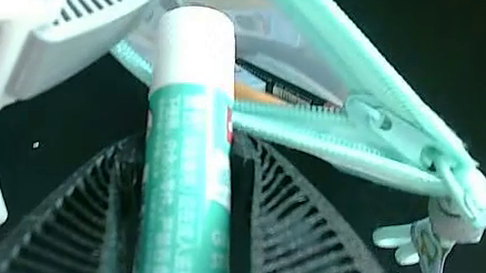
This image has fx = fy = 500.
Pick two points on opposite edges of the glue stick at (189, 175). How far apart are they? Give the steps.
Physical span: about 2.0 cm
Endpoints: (144, 172), (228, 178)
Span in pixels = sqrt((228 - 144)^2 + (178 - 172)^2) = 84 px
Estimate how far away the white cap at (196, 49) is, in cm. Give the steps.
Physical span: about 2.1 cm
Endpoints: (156, 47), (235, 52)
Span in pixels = sqrt((235 - 156)^2 + (52 - 47)^2) = 79 px
Distance from the camera = focal length * physical span / span in pixels = 500 * 2.1 / 79 = 13.3 cm
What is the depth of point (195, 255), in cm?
10.6
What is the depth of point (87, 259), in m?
0.091
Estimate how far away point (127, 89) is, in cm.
35.7
